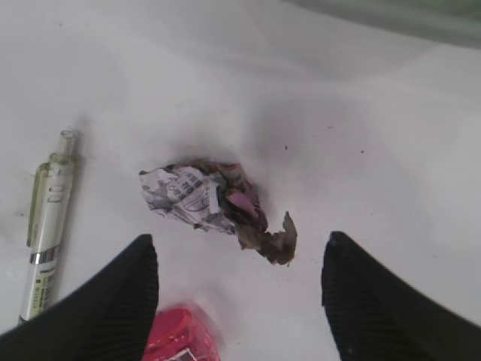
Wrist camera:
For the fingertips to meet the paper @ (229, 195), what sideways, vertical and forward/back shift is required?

Travel 0.3 cm left, 0.2 cm up and 2.9 cm forward.

